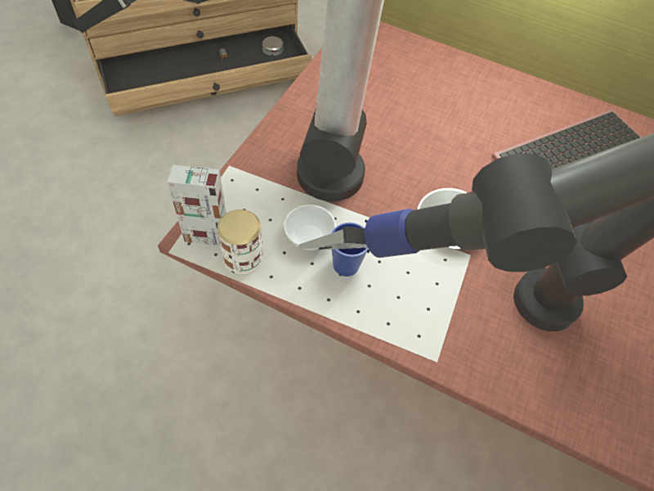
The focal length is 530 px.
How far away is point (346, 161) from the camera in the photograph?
0.997 m

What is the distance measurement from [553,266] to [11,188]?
1760mm

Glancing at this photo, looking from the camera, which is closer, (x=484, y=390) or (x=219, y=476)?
(x=484, y=390)

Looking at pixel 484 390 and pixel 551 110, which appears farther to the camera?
pixel 551 110

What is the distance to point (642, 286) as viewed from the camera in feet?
3.383

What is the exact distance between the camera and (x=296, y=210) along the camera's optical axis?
3.388 feet

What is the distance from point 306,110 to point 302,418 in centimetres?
82.9

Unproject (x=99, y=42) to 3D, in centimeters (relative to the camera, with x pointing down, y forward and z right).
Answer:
(-71.8, 189.4, -80.8)

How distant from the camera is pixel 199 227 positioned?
38.37 inches

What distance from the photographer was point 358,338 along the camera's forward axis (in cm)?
93.5

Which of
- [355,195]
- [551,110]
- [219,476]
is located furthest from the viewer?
[219,476]

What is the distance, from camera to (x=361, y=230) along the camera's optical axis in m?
0.703

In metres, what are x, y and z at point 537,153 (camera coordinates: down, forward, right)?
(-0.204, 1.183, 0.467)

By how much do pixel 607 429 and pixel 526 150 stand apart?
1.969 ft

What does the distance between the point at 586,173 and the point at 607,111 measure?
2.779 ft

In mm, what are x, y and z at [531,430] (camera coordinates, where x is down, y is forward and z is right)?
(300, 869, 333)

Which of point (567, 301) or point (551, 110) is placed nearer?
point (567, 301)

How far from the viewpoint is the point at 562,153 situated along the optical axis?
3.910 ft

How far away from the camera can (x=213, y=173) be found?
88.5cm

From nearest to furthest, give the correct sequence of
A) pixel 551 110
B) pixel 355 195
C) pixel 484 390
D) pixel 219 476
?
pixel 484 390
pixel 355 195
pixel 551 110
pixel 219 476

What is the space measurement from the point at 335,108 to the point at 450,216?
15.34 inches

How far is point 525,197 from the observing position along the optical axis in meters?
0.549

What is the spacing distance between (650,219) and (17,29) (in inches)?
99.46
